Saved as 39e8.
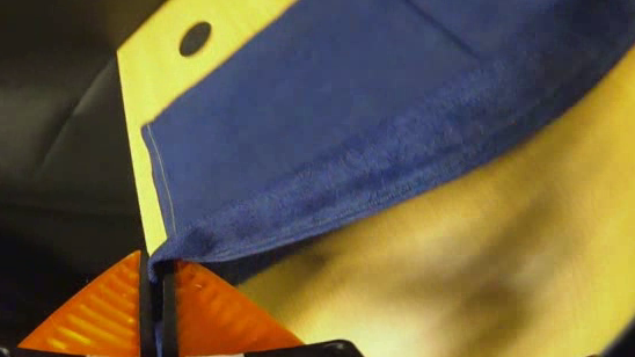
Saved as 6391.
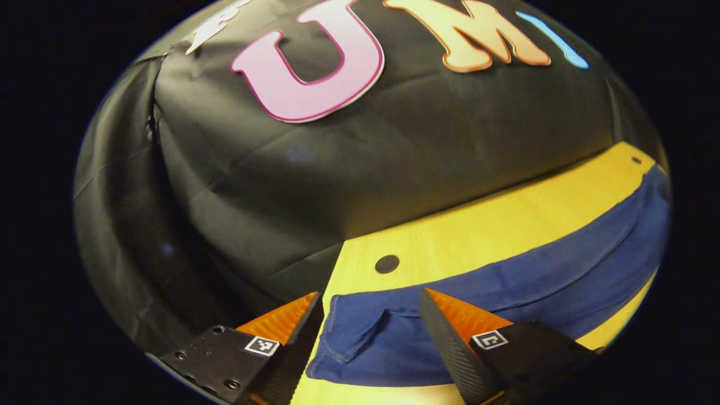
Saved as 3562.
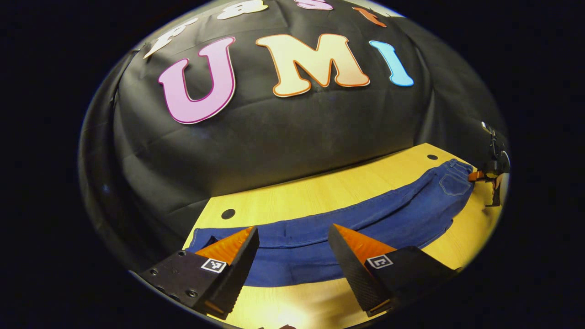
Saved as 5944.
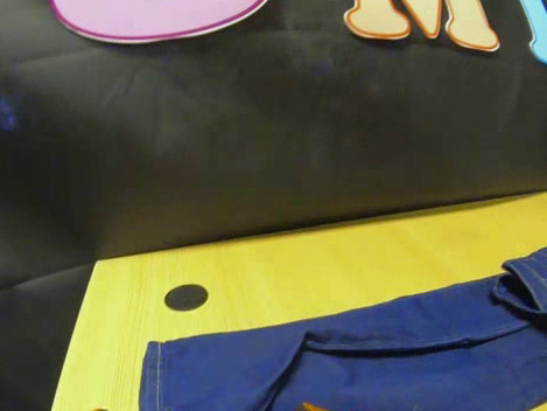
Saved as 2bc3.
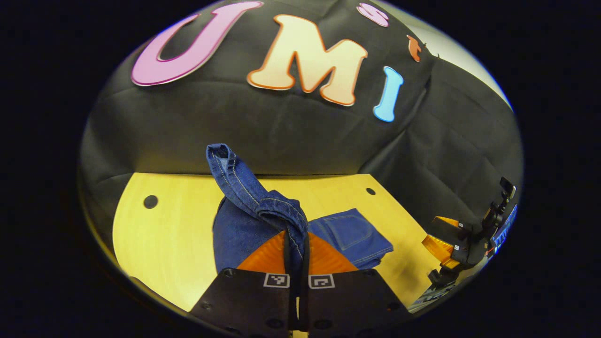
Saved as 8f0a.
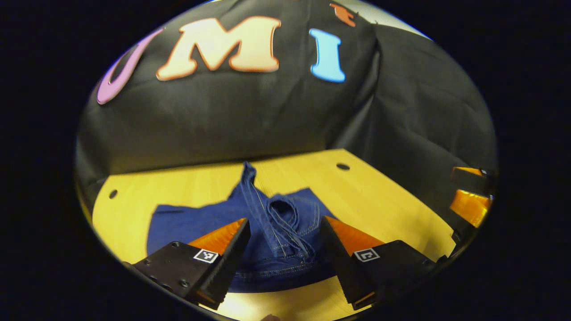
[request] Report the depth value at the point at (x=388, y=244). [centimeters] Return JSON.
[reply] {"value_cm": 6.4}
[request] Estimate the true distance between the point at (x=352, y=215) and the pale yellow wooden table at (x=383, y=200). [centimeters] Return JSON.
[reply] {"value_cm": 13.8}
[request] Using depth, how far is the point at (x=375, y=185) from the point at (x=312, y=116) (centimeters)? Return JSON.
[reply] {"value_cm": 35.2}
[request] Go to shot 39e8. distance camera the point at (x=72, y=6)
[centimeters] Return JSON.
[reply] {"value_cm": 37.5}
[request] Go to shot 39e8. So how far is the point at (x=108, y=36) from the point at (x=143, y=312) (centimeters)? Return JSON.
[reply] {"value_cm": 53.1}
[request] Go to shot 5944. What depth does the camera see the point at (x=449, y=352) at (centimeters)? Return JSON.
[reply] {"value_cm": 30.7}
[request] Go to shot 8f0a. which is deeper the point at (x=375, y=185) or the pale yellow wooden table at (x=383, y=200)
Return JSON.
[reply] {"value": "point at (x=375, y=185)"}
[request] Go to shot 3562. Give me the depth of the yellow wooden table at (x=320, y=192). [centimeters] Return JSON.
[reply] {"value_cm": 45.9}
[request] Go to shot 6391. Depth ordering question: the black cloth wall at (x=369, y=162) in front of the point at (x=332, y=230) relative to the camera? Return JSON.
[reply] {"value": true}
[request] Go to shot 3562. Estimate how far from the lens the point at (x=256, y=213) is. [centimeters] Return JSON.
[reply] {"value_cm": 42.9}
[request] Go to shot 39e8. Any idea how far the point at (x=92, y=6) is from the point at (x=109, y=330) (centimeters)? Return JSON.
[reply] {"value_cm": 51.8}
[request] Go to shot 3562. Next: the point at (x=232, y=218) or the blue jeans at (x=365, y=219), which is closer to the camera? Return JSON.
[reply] {"value": "blue jeans at (x=365, y=219)"}
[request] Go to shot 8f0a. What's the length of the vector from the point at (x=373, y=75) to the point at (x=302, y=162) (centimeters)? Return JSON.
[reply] {"value_cm": 60.2}
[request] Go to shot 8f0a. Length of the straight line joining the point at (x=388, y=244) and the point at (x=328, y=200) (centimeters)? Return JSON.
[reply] {"value_cm": 28.4}
